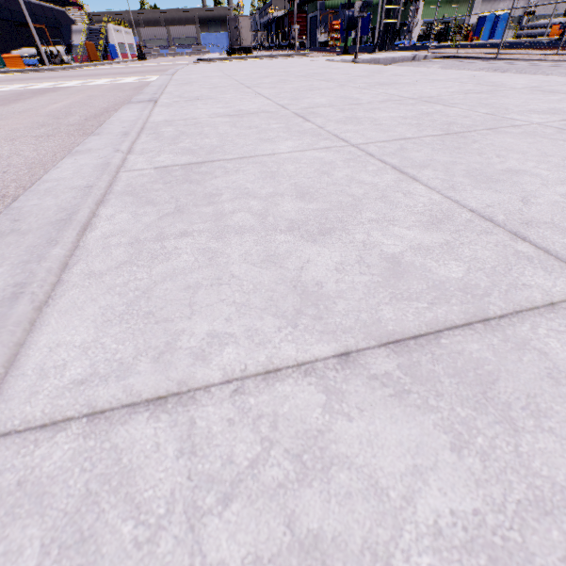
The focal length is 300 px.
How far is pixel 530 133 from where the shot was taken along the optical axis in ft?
5.77

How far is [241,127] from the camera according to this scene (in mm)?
2242

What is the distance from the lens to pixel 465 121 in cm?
209

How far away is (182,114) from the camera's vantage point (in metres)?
2.84

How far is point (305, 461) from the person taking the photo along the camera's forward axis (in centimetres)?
41

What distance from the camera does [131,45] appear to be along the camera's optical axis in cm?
6326

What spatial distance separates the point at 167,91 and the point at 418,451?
18.3 ft

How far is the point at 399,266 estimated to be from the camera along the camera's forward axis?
2.52 ft

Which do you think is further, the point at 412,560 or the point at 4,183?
the point at 4,183

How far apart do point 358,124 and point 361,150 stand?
662 mm

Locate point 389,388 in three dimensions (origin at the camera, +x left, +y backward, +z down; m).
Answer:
(-0.18, -0.50, 0.18)

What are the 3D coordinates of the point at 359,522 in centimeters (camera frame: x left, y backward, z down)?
(-9, -36, 29)

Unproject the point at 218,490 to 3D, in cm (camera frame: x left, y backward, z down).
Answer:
(8, -39, 27)

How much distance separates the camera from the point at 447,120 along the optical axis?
7.02ft

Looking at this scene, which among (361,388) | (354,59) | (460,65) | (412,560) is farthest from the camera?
(354,59)

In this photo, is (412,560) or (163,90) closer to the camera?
(412,560)

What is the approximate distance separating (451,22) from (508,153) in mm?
55612

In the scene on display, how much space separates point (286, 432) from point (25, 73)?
114 ft

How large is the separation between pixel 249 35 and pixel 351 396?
46.3 m

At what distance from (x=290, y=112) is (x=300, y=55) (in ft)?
105

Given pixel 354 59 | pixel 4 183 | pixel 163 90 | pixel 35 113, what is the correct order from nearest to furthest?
pixel 4 183
pixel 163 90
pixel 35 113
pixel 354 59

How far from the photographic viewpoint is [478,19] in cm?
4002

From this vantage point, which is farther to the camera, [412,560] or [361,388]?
[361,388]
